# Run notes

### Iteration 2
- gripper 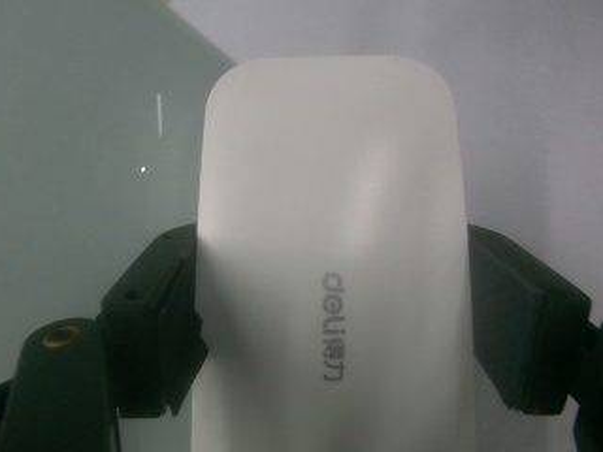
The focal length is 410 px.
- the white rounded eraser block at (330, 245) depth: 82 mm
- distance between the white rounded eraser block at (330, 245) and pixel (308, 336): 18 mm
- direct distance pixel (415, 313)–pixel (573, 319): 25 mm

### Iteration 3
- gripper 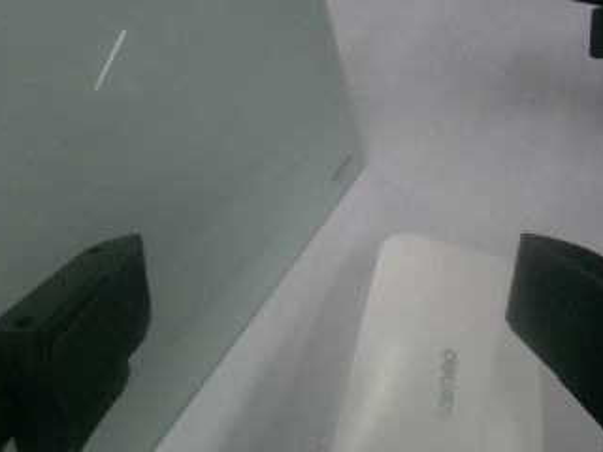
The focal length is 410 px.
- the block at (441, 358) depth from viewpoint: 161 mm
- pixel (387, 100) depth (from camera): 286 mm
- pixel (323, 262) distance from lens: 200 mm
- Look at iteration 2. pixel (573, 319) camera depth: 65 mm
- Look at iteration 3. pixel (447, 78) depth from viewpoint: 305 mm
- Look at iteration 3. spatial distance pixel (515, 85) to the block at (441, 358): 229 mm
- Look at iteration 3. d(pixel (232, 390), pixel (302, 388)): 28 mm
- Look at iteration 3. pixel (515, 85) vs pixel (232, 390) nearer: Pixel (232, 390)
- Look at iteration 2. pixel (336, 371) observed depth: 78 mm
